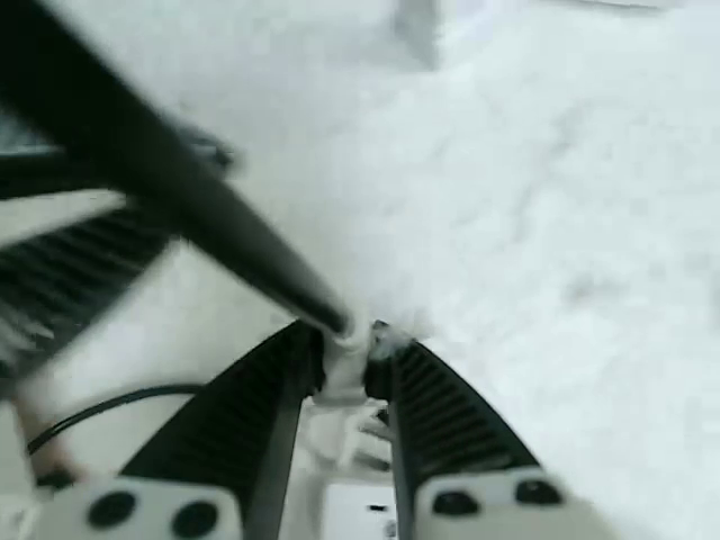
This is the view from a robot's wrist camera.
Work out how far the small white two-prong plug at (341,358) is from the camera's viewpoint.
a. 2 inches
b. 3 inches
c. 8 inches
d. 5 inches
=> d.
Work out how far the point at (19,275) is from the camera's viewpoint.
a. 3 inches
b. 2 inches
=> a.
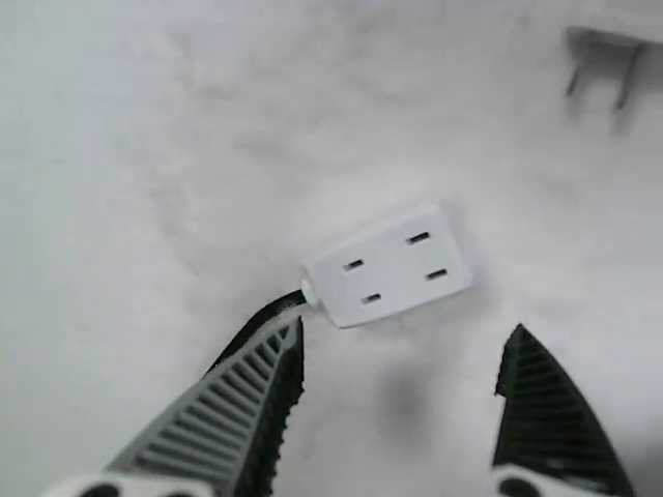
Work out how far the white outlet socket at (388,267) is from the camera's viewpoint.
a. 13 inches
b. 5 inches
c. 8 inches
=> b.
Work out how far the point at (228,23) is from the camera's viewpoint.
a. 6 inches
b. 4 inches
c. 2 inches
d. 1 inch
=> a.
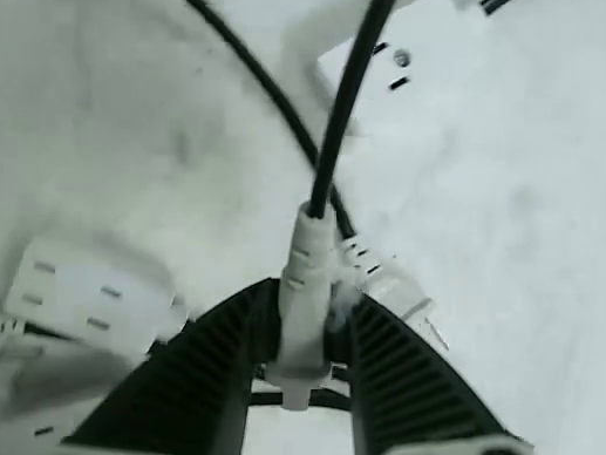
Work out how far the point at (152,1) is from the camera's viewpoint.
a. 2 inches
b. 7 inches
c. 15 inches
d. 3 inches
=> b.
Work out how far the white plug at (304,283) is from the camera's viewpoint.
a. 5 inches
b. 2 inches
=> a.
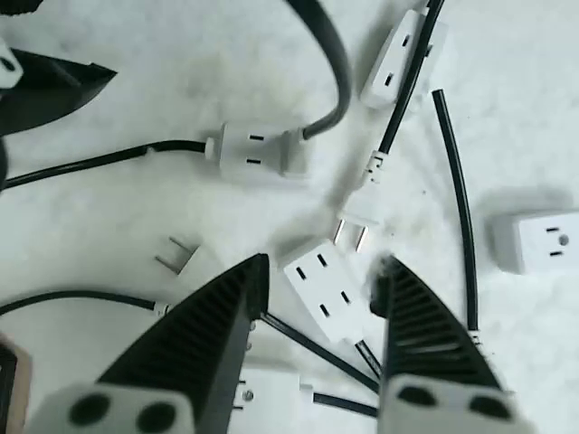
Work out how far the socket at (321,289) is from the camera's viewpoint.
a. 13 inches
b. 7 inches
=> b.
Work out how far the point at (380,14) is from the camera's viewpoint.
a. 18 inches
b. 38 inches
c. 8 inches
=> c.
